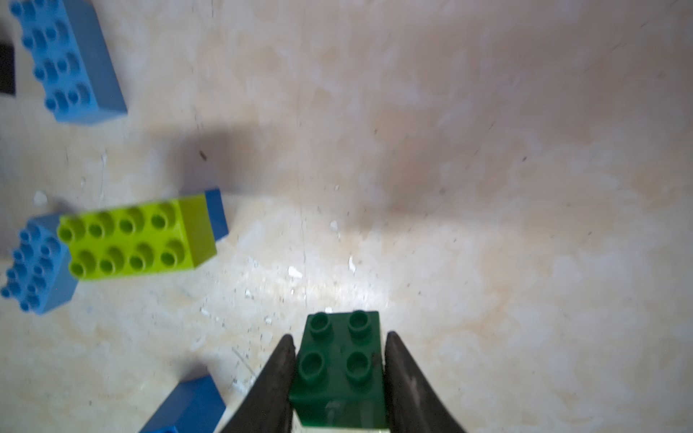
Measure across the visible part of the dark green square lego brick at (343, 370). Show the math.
True size ≈ 2.8 cm
Endpoints: (295, 373), (382, 369)
Size in the image = √((382 − 295)² + (373 − 369)²) = 87 px
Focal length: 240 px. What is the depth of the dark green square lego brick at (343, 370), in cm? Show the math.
Depth = focal length × true size / size in the image = 240 × 2.8 / 87 = 7.7 cm
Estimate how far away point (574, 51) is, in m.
0.132
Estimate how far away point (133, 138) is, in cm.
16.7
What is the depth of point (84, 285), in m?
0.193
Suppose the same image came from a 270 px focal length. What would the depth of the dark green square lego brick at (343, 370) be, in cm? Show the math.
Depth = focal length × true size / size in the image = 270 × 2.8 / 87 = 8.7 cm
